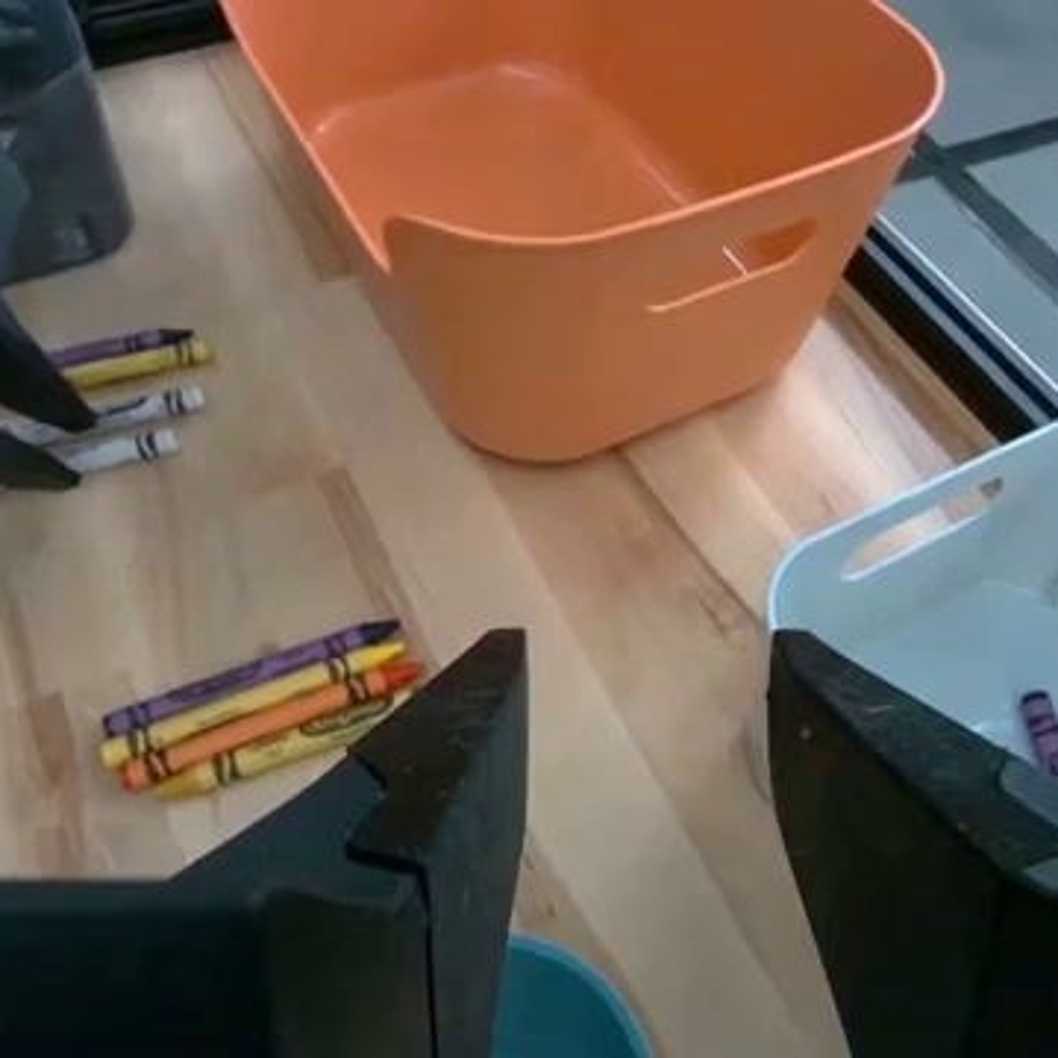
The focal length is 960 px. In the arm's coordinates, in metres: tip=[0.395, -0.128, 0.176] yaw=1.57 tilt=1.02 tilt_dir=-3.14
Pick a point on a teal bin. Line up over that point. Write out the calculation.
Teal bin: at (565, 1018)
Where the gripper would land: (614, 1018)
Gap right in the image ≈ -0.012 m
Gap up in the image ≈ -0.013 m
Image right, in the arm's axes = (cos(yaw), sin(yaw)) = (cos(1.57), sin(1.57)) = (0.001, 1.000)
Image up, in the arm's axes = (-sin(yaw), cos(yaw)) = (-1.000, 0.001)
Move = gap right * image right + gap up * image up = -0.012 * (0.001, 1.000) + (-0.013) * (-1.000, 0.001) = (0.013, -0.012) m
New position = tip + move = (0.395, -0.128) + (0.013, -0.012) = (0.408, -0.140) m
Length of the move = sqrt(0.013^2 + (-0.012)^2) = 0.018 m
Lined up already (within 0.02 m)? 0.018 < 0.02, so yes
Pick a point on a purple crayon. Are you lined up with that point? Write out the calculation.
Purple crayon: at (368, 633)
Where the gripper would land: (614, 1018)
Gap right in the image ≈ -0.077 m
Gap up in the image ≈ 0.109 m
Image right, in the arm's axes = (cos(yaw), sin(yaw)) = (cos(1.57), sin(1.57)) = (0.001, 1.000)
Image up, in the arm's axes = (-sin(yaw), cos(yaw)) = (-1.000, 0.001)
Move = gap right * image right + gap up * image up = -0.077 * (0.001, 1.000) + 0.109 * (-1.000, 0.001) = (-0.109, -0.077) m
New position = tip + move = (0.395, -0.128) + (-0.109, -0.077) = (0.286, -0.205) m
Length of the move = sqrt((-0.109)^2 + (-0.077)^2) = 0.133 m
Lined up (within 0.02 m)? 0.133 >= 0.02, so no
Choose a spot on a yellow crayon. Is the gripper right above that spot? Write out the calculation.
Yellow crayon: at (174, 730)
Where the gripper would land: (614, 1018)
Gap right in the image ≈ -0.129 m
Gap up in the image ≈ 0.074 m
Image right, in the arm's axes = (cos(yaw), sin(yaw)) = (cos(1.57), sin(1.57)) = (0.001, 1.000)
Image up, in the arm's axes = (-sin(yaw), cos(yaw)) = (-1.000, 0.001)
Move = gap right * image right + gap up * image up = -0.129 * (0.001, 1.000) + 0.074 * (-1.000, 0.001) = (-0.074, -0.129) m
New position = tip + move = (0.395, -0.128) + (-0.074, -0.129) = (0.321, -0.257) m
Length of the move = sqrt((-0.074)^2 + (-0.129)^2) = 0.149 m
Lined up (within 0.02 m)? 0.149 >= 0.02, so no
